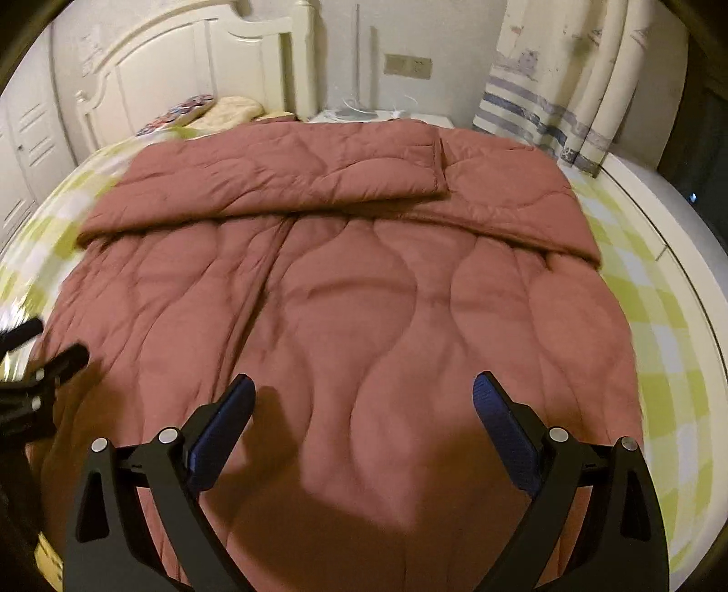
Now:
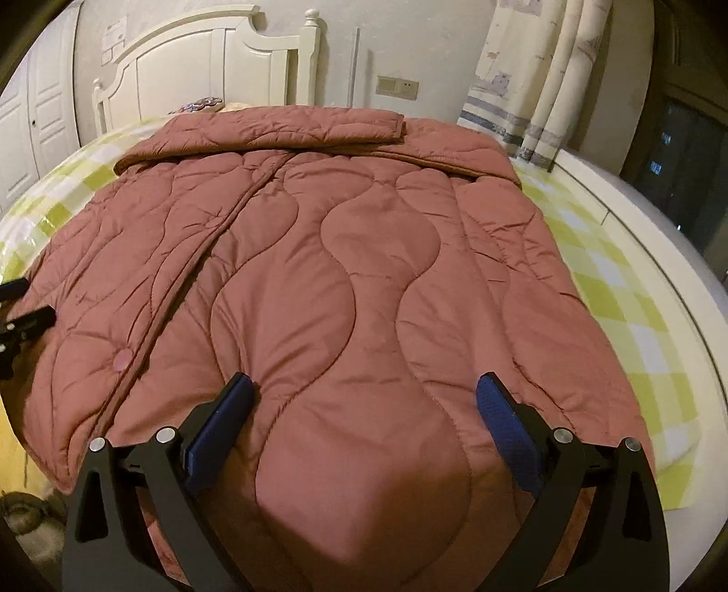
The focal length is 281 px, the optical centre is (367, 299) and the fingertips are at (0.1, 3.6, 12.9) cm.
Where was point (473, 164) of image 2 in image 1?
[546, 234]
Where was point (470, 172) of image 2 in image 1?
[542, 246]
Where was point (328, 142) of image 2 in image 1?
[340, 202]
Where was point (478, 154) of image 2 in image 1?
[548, 207]
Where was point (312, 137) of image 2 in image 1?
[315, 197]
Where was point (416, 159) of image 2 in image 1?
[470, 226]
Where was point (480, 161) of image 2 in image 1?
[554, 226]
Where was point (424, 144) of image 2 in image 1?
[477, 193]
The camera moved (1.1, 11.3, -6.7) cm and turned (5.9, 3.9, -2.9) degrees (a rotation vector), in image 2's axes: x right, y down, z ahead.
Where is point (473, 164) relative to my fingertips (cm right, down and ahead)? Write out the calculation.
In image 1: (546, 234)
Lens distortion: too large to triangulate
Depth by eye ≈ 24.7 cm
Right of the camera ≈ 10.7 cm
Down from the camera ≈ -13.6 cm
From the fingertips = (right, down, depth) − fingertips = (10.7, -13.6, 24.7) − (0.1, 3.6, 12.9) = (10.6, -17.2, 11.8) cm
Would the fingertips close on that exact spot? no
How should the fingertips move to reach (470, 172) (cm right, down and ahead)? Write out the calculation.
In image 1: (542, 246)
Lens distortion: too large to triangulate
Depth by eye ≈ 24.7 cm
Right of the camera ≈ 10.3 cm
Down from the camera ≈ -12.6 cm
From the fingertips = (right, down, depth) − fingertips = (10.3, -12.6, 24.7) − (0.1, 3.6, 12.9) = (10.2, -16.2, 11.8) cm
Would the fingertips close on that exact spot? no
